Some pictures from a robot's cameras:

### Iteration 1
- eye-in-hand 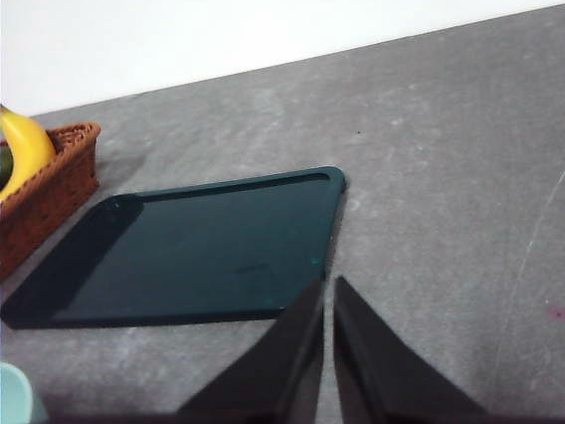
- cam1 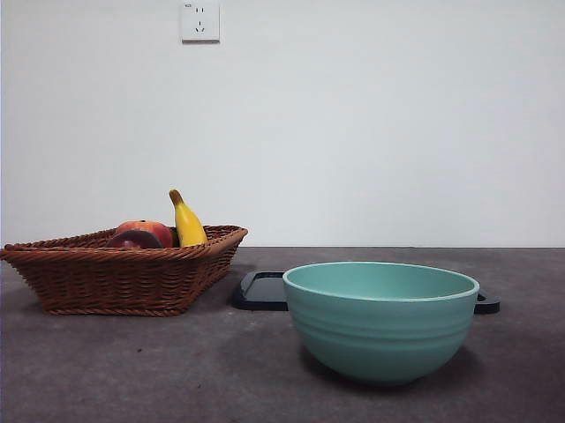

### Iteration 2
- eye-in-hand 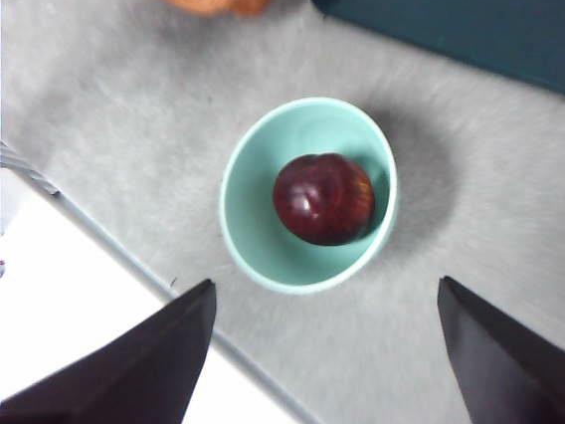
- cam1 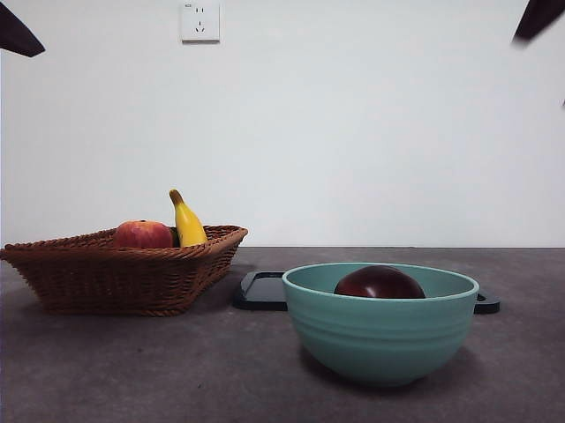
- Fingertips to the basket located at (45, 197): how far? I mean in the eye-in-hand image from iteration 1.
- Approx. 42 centimeters.
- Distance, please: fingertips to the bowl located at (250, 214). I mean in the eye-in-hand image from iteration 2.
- Approx. 21 centimeters.
